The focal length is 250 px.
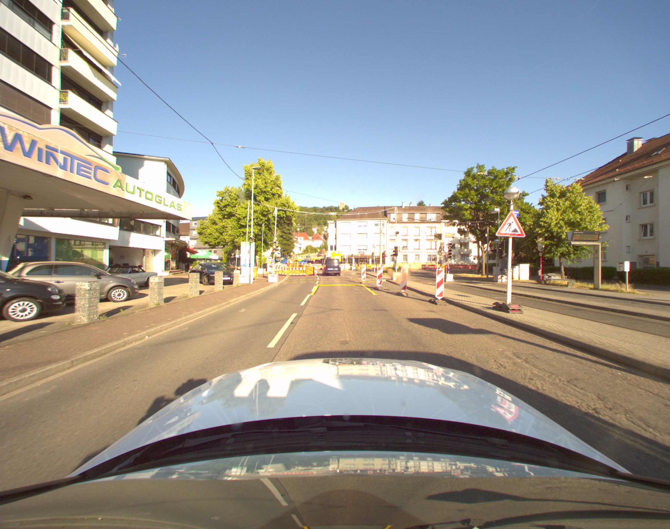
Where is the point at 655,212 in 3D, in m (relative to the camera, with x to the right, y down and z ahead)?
(27.64, -4.35, 21.92)

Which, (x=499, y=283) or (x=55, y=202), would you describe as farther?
(x=499, y=283)

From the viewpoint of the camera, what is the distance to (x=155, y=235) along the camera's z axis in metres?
24.5

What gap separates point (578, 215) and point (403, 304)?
15866mm

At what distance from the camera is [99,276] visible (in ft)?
29.5

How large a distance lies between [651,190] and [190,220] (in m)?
36.8

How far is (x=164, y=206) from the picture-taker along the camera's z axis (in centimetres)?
1043

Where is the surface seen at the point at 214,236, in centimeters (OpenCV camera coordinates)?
(-2348, -498, 4707)

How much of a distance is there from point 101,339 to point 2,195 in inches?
354

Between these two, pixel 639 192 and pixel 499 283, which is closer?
pixel 499 283

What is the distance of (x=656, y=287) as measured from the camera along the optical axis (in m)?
16.7

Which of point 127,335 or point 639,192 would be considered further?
point 639,192

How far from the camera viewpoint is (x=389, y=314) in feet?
23.6

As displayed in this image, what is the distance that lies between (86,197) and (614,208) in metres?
39.7

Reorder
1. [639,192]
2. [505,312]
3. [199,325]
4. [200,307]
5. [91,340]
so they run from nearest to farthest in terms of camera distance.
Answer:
[91,340] < [199,325] < [505,312] < [200,307] < [639,192]

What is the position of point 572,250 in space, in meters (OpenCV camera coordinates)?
(16.01, -0.86, 17.23)

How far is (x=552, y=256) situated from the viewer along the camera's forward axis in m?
18.6

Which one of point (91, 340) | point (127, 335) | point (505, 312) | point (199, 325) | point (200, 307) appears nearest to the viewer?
point (91, 340)

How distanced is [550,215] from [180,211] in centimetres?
2196

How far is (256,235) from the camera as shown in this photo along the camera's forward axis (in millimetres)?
30195

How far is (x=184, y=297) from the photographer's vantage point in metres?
10.5

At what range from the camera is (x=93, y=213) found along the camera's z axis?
1234 centimetres

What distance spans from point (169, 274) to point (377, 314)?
26.1 m
